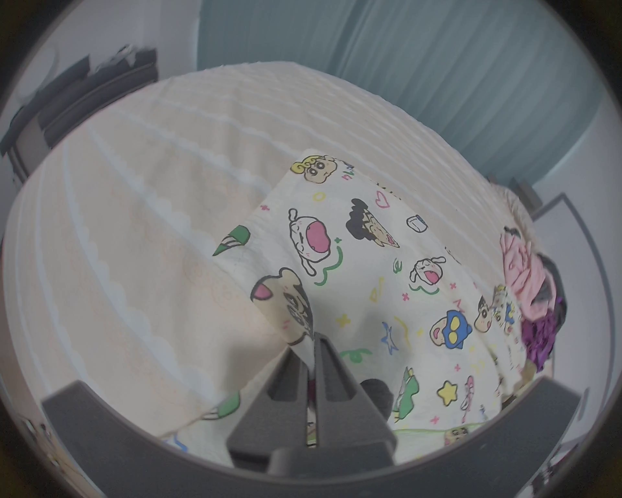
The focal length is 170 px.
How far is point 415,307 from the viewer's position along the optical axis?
13.2 centimetres

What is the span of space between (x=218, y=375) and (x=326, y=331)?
7.4 cm

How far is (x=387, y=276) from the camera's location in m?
0.14

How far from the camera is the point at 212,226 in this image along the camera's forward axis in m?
0.12

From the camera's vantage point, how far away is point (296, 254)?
125 millimetres

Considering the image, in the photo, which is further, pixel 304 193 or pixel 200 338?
pixel 304 193

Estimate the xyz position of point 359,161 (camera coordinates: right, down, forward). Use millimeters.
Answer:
(72, -128, 224)

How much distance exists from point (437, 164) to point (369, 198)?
0.39m

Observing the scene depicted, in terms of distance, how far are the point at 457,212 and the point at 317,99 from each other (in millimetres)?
413

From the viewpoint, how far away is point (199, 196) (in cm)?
13.0

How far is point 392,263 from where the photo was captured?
0.14 meters

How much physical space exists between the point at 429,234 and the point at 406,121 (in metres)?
0.67

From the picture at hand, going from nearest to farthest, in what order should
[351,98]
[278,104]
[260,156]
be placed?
[260,156]
[278,104]
[351,98]

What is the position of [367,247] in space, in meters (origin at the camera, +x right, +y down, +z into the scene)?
(0.049, -0.002, 0.140)

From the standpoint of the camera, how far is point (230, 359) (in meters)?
0.09

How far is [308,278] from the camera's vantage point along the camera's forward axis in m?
0.12

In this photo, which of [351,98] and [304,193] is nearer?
[304,193]

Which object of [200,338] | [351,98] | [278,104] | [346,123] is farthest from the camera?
[351,98]

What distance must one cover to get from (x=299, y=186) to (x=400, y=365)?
0.593ft

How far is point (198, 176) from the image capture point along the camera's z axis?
0.14 m

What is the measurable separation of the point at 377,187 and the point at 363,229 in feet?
0.22

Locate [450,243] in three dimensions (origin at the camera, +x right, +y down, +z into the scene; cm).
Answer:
(20.5, -0.8, 20.3)
